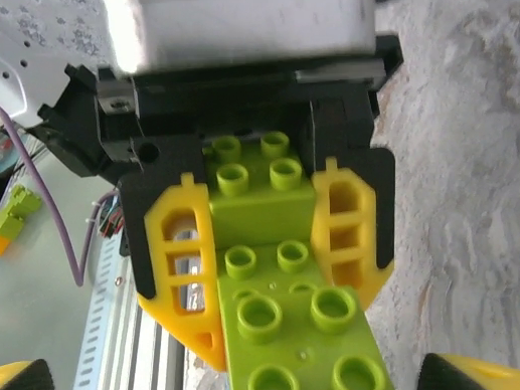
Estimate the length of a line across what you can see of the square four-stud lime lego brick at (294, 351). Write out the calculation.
Physical size ≈ 3.1 cm
Edge pixels: (227, 360), (374, 341)
Size in the image = √((374 − 227)² + (360 − 341)²) = 148 px
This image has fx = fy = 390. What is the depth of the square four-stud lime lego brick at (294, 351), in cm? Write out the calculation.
Distance = focal length × physical size / size in the image = 390 × 3.1 / 148 = 8.2 cm
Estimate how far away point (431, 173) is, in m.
0.250
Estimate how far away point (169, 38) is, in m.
0.056
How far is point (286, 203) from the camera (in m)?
0.116
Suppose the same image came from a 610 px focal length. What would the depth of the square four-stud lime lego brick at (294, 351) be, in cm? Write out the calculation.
Distance = focal length × physical size / size in the image = 610 × 3.1 / 148 = 12.8 cm
